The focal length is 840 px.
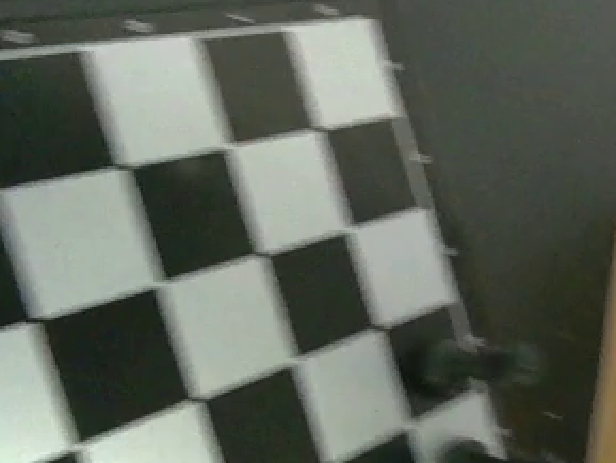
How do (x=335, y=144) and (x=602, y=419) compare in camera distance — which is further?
(x=602, y=419)

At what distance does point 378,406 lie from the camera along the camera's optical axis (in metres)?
0.249

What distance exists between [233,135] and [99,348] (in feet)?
0.231

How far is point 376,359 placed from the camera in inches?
9.90

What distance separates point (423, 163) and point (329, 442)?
0.097 meters

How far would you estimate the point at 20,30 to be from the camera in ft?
0.704

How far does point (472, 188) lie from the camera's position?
30.8 cm

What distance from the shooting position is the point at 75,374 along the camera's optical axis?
20.5 centimetres

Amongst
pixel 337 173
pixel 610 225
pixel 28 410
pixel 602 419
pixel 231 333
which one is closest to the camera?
pixel 28 410

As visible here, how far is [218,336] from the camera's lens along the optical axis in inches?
8.90

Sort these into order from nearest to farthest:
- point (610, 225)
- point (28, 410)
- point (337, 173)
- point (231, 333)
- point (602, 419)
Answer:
point (28, 410) → point (231, 333) → point (337, 173) → point (602, 419) → point (610, 225)

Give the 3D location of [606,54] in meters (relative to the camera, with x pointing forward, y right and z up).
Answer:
(0.366, 0.133, 0.079)

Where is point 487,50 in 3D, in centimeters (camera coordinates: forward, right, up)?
(32.5, 7.0, 7.1)

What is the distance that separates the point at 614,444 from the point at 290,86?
18.3 centimetres

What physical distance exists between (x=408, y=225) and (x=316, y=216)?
3.4 centimetres

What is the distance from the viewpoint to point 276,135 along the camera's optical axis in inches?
9.74

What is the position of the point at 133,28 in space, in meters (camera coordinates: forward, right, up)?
(0.230, -0.046, 0.053)

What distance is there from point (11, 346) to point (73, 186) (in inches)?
1.65

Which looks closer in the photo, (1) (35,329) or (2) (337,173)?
(1) (35,329)

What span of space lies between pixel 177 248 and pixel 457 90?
13.8cm

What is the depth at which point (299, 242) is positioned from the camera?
0.803 ft

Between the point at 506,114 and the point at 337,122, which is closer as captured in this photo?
the point at 337,122

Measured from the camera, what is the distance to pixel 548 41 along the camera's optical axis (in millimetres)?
346
